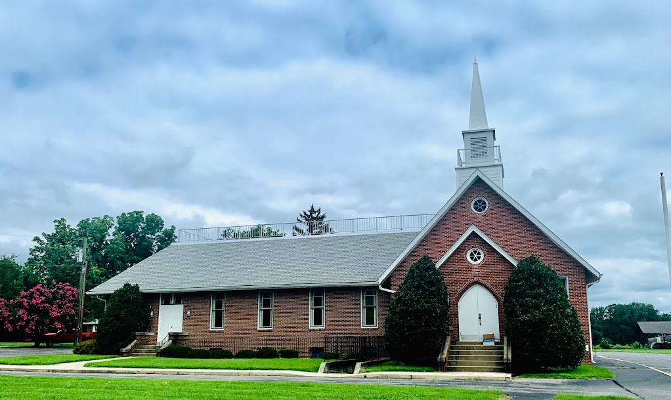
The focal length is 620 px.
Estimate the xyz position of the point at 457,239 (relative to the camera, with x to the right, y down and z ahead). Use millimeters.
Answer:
(4808, 1535, 24390)

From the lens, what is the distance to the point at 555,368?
21121mm

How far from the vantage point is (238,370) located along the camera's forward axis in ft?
66.6

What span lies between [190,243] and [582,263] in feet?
75.6

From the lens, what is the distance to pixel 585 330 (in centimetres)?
2273

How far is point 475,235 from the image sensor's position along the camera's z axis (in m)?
24.3

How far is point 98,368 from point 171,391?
9.61 metres

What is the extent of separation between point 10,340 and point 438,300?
40.6m

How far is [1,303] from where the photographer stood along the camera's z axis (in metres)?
41.3

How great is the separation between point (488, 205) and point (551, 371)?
6870 millimetres

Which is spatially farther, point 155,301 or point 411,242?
point 155,301

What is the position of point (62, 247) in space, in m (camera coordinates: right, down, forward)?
(-21.72, 3.79, 49.47)

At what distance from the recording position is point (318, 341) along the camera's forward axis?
1089 inches

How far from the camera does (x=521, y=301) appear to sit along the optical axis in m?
21.1

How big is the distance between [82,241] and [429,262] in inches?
1413

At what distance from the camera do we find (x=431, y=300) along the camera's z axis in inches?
881

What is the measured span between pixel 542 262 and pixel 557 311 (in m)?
3.04

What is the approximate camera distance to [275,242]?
3459 cm

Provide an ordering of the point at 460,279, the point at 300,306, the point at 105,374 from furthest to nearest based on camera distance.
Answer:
the point at 300,306 > the point at 460,279 > the point at 105,374

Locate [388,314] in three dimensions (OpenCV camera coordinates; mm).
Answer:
(2089, 4528, 24544)

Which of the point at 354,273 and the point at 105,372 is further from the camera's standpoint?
the point at 354,273

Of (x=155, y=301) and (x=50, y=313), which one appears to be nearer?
(x=155, y=301)

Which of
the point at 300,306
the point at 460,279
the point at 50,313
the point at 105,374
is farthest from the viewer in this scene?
the point at 50,313
